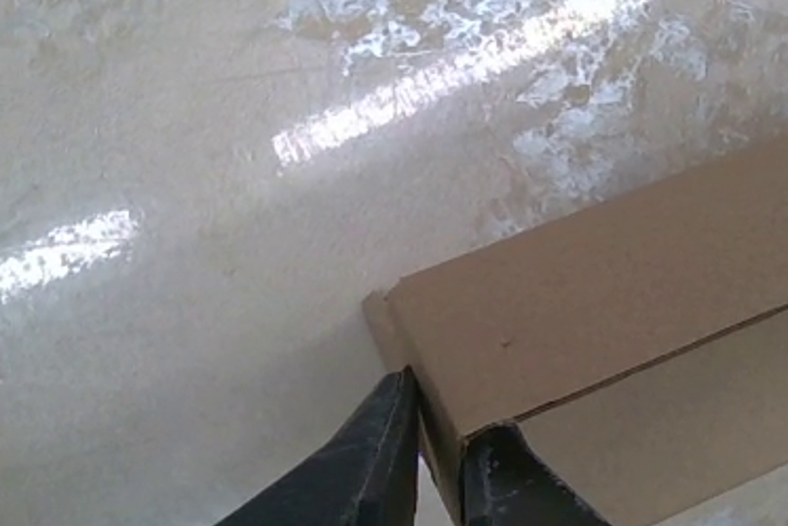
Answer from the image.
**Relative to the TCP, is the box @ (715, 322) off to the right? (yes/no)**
yes

